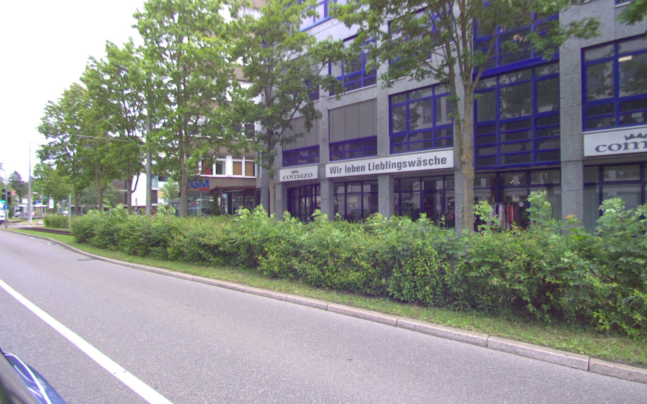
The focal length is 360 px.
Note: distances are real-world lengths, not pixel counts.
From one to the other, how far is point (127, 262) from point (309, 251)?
285 inches

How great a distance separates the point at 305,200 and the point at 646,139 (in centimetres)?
1805

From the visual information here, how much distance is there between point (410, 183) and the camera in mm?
20283

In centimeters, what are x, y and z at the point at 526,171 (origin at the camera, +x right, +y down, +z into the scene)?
(879, -128, 1569)

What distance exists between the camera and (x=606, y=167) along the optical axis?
14.0 meters

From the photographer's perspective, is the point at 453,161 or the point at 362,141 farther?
the point at 362,141

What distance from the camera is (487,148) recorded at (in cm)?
1472

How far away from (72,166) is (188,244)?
34.5 m

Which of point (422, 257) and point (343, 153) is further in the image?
point (343, 153)

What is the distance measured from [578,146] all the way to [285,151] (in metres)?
14.5

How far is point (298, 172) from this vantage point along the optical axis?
2074 cm

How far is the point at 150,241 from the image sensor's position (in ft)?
36.0

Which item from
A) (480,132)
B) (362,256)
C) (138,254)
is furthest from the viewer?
(480,132)

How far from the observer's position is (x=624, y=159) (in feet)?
41.8

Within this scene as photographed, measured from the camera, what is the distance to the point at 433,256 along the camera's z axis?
523 centimetres

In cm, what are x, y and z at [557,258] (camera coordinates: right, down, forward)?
(270, 63, 418)

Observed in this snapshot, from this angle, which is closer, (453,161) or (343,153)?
(453,161)

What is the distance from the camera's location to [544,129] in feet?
43.9

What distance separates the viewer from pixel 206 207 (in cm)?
3215

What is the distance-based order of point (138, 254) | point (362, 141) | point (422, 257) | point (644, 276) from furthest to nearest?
point (362, 141)
point (138, 254)
point (422, 257)
point (644, 276)

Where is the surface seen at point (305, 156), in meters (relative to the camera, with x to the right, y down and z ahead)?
(-1.05, -2.60, 21.12)

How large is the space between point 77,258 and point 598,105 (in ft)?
61.4

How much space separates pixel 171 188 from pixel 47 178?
30.6 meters
